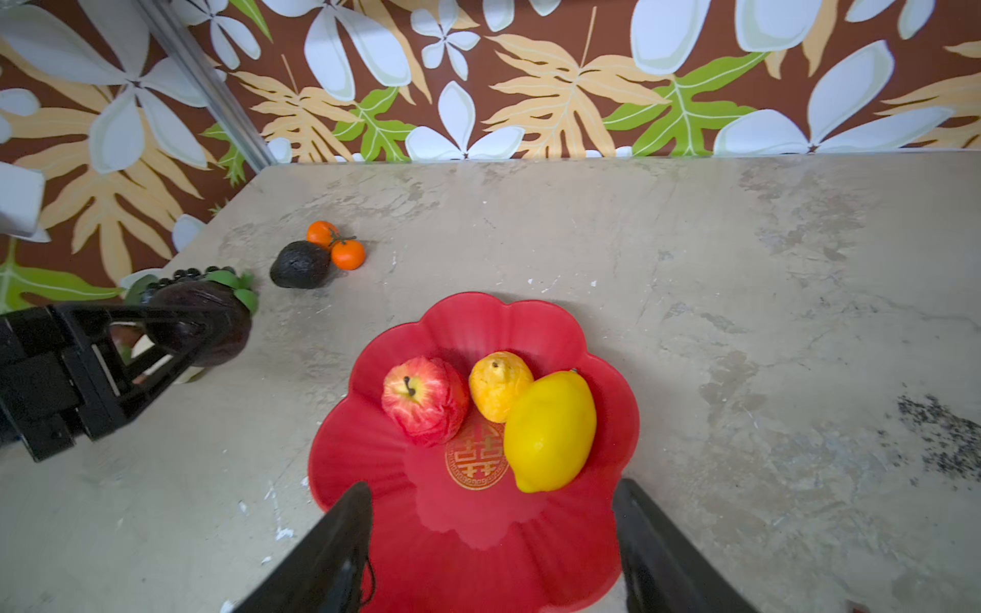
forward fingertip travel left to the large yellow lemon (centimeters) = 11.5
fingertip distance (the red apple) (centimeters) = 18.3
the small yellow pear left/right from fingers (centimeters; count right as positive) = 1.1
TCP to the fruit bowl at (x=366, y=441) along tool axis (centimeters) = 16.0
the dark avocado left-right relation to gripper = left
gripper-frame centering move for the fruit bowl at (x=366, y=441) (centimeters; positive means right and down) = (-10.6, 14.9)
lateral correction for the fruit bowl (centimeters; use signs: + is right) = -10.6
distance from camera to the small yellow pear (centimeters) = 28.1
